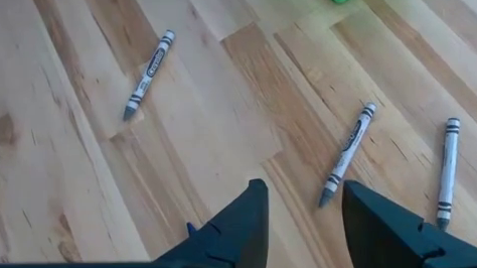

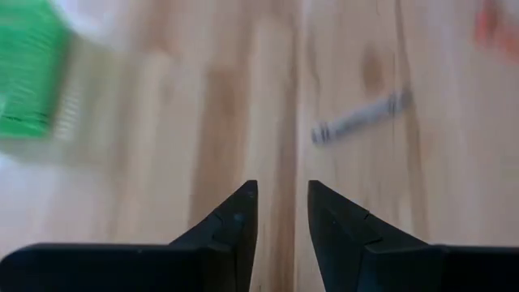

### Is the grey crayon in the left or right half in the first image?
left

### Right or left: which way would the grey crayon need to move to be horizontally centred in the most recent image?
left

